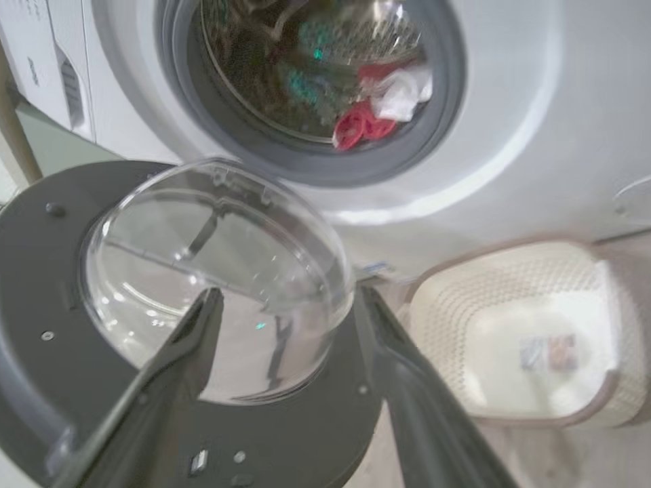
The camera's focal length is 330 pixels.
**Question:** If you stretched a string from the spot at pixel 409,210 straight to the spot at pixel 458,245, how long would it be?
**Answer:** 120 millimetres

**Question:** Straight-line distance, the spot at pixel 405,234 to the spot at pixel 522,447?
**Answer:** 376 millimetres

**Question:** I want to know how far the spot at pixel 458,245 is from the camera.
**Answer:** 588 millimetres

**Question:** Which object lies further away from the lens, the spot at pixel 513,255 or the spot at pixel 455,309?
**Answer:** the spot at pixel 455,309

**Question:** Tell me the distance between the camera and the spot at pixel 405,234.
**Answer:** 597 millimetres

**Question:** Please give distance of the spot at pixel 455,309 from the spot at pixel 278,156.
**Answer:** 427 millimetres

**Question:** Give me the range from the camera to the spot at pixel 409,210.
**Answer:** 538 millimetres

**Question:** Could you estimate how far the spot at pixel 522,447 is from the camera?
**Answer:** 508 millimetres

